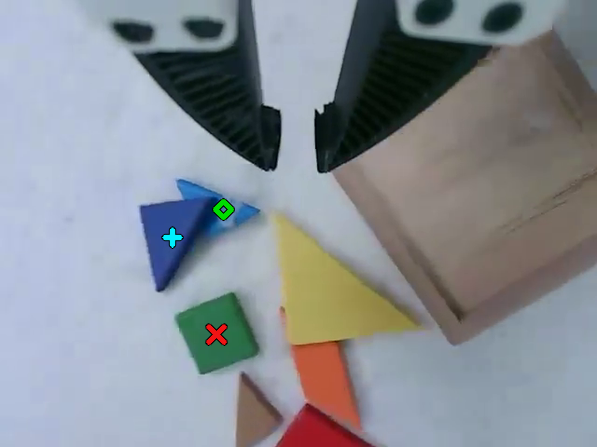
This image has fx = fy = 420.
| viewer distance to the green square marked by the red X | 22.5 centimetres |
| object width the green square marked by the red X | 3.5 centimetres |
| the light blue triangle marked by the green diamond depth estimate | 22.4 centimetres |
